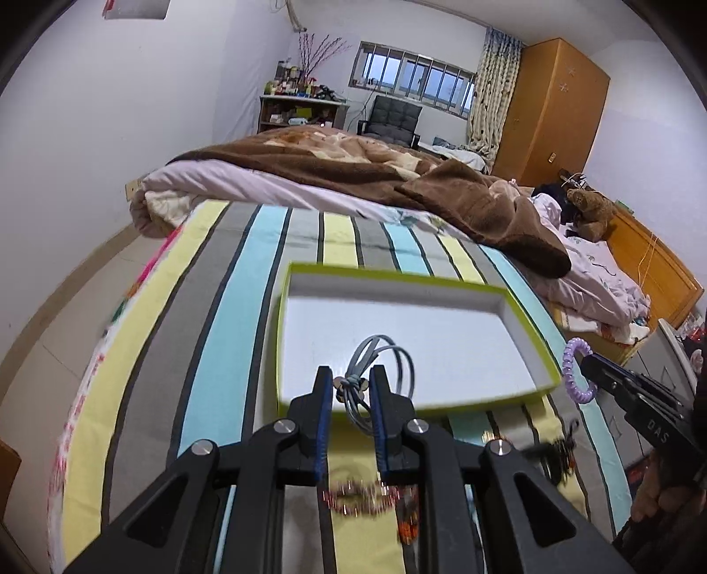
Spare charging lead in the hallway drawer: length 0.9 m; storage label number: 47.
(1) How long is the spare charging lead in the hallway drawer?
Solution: The spare charging lead is 0.9 m long.
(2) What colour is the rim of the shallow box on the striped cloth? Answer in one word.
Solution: Green
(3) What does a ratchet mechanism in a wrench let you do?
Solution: Keep turning without repositioning the wrench
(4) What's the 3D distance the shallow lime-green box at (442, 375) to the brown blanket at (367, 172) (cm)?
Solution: 68.1
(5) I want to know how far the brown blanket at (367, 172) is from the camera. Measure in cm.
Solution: 73.9
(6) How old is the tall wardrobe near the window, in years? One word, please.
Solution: Unknown
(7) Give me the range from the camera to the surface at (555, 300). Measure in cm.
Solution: 63.1
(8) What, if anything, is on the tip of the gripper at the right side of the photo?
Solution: A purple coiled ring is around its tip.
